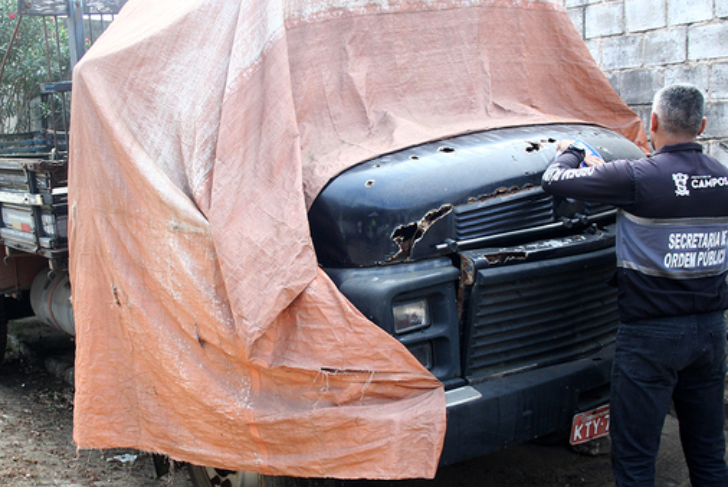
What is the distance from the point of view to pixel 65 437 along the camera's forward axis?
5.47 m

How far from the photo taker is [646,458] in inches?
119

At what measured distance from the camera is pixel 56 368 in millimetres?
6860

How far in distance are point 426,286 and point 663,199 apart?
0.89 m

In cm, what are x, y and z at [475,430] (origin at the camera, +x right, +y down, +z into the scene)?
(41, 69, 305)

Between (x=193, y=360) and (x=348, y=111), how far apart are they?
1.30 meters

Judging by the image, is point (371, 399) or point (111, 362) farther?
point (111, 362)

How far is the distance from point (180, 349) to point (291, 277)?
0.68 m

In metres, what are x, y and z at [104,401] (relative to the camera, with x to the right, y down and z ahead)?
(-1.14, 0.69, 3.52)

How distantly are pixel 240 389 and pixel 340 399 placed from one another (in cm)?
41

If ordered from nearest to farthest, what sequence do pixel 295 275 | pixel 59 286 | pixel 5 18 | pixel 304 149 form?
pixel 295 275, pixel 304 149, pixel 59 286, pixel 5 18

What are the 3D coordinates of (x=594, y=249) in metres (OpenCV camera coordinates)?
(0.96, 0.03, 3.47)

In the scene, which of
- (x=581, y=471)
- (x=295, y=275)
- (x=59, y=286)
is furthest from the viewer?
(x=59, y=286)

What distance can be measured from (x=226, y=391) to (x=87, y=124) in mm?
1497

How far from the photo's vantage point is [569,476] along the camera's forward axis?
14.0ft

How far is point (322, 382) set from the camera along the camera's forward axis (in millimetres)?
2970

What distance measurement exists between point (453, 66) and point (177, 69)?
1.33 metres

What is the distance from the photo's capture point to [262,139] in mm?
3250

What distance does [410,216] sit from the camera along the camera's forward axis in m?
3.13

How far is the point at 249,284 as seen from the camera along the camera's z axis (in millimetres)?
2928

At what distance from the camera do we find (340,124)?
12.0ft

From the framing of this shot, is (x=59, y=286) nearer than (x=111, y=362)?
No

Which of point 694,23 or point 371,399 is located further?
point 694,23
